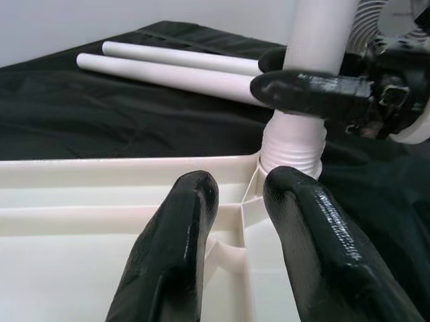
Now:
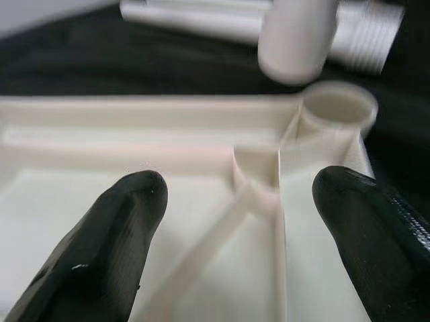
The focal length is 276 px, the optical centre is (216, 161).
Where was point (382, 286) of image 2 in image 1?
on the gripper
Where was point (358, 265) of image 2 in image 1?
on the gripper
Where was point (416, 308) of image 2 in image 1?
on the gripper
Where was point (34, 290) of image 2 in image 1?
on the gripper
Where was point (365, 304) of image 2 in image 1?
on the gripper
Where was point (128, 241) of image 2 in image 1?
on the gripper
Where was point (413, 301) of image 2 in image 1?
on the gripper
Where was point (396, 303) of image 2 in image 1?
on the gripper
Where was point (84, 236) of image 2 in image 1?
on the gripper
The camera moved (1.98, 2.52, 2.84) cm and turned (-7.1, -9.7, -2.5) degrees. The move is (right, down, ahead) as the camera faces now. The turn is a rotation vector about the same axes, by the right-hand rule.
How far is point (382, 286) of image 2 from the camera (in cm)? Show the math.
Match in image 1: it moves with the camera, so can't triangulate
Depth by eye ≈ 6.7 cm
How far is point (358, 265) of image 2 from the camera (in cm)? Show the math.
Match in image 1: it moves with the camera, so can't triangulate
Depth by eye ≈ 7.6 cm
